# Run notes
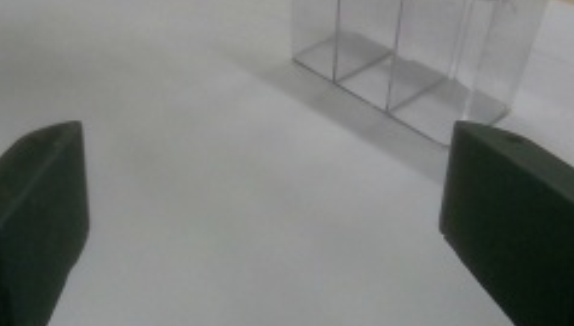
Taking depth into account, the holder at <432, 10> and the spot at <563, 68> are 5.6 in apart.
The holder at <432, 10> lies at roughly 9.9 in from the camera.
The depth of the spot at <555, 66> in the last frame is 13.8 in.
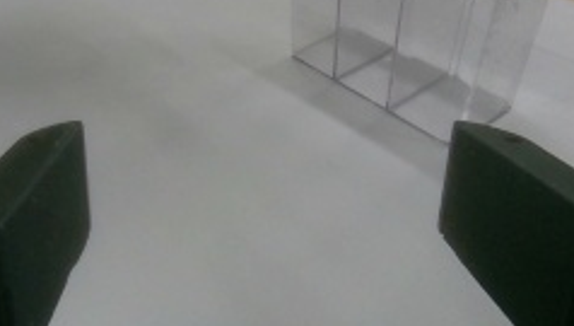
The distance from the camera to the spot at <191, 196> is 10.2 in.
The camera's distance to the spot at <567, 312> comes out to 3.1 in.
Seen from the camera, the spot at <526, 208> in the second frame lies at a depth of 3.3 in.
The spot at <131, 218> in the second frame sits 9.8 in from the camera.
